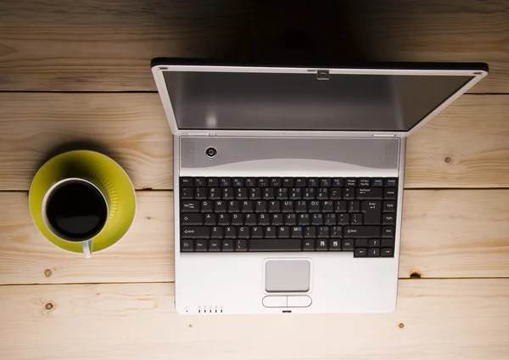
Between the screen bezel at (x=332, y=71) and the shift key at (x=361, y=231), the bigger item is the screen bezel.
The object referred to as the laptop keyboard at (x=288, y=215) is roughly 10.6 inches long.
The spacebar key at (x=275, y=244) lies at roughly 37.4 inches from the camera.
At full length, the open laptop lid at (x=307, y=96) measures close to 14.4 inches.
From one end to the other, the spacebar key at (x=275, y=244) is roughly 2.5 inches.
The estimated distance from the laptop keyboard at (x=288, y=215) to the open laptop lid at (x=307, y=96) is 6.7 inches.
